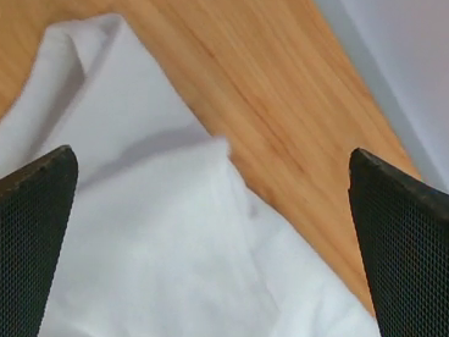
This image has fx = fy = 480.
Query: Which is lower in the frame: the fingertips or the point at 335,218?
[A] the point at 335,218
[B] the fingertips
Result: [A]
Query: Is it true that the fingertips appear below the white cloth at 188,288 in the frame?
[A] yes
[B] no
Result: [B]
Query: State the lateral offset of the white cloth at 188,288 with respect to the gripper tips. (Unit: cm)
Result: 1.6 centimetres left
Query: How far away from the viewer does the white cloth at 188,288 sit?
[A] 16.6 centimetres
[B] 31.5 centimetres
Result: [B]
